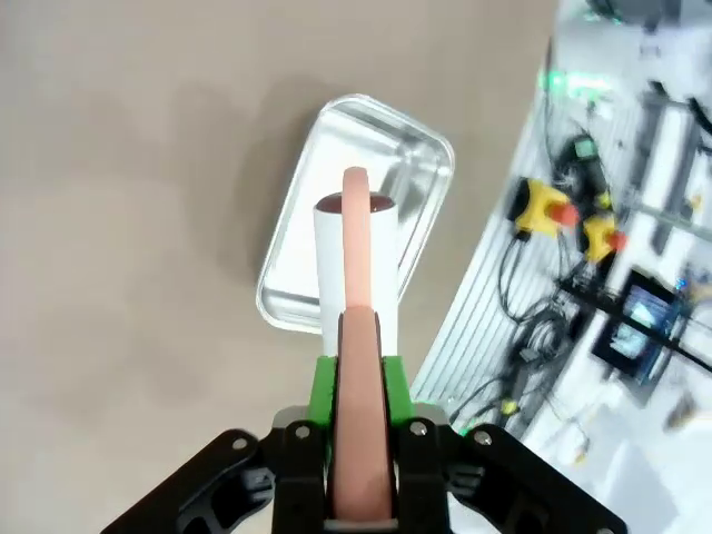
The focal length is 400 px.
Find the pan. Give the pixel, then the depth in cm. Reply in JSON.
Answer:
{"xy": [418, 166], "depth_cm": 34.9}

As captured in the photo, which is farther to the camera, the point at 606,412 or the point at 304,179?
the point at 606,412

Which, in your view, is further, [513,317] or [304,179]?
[513,317]

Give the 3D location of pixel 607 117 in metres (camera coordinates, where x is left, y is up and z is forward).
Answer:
(-0.499, 0.307, 0.647)

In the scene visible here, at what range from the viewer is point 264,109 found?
0.295 m

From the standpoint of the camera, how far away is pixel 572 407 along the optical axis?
0.966m

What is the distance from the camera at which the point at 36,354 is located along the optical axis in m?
0.279

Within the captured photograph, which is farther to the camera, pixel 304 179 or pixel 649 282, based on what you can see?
pixel 649 282

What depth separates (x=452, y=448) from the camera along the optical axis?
0.342ft

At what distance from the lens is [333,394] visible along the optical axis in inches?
5.03

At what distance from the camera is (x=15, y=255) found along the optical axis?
0.803 feet

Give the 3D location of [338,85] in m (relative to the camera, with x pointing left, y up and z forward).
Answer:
(0.014, 0.156, 0.311)

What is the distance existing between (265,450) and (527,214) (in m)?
0.611

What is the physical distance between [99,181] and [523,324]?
29.89 inches

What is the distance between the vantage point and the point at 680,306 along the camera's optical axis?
74.9cm

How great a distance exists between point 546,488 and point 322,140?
11.81 inches

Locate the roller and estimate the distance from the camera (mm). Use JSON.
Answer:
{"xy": [354, 250], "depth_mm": 164}

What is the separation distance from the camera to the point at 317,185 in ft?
1.106

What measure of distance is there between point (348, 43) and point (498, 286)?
1.735 feet
